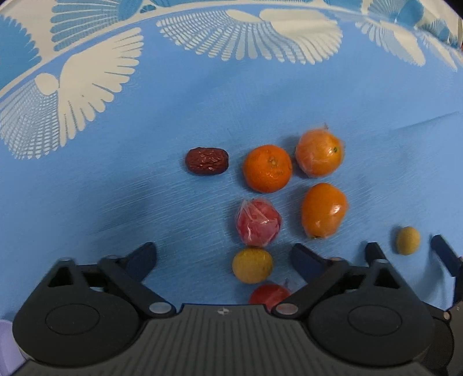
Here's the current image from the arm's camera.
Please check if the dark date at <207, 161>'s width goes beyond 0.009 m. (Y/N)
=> Y
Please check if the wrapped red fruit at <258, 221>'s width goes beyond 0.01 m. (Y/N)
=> Y
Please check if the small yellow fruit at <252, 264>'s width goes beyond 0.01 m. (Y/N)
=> Y
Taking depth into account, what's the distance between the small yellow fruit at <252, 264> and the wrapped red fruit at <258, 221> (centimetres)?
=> 2.9 cm
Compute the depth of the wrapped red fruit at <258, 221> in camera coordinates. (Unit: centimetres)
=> 14.1 cm
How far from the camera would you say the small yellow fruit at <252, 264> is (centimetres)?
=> 13.7 cm
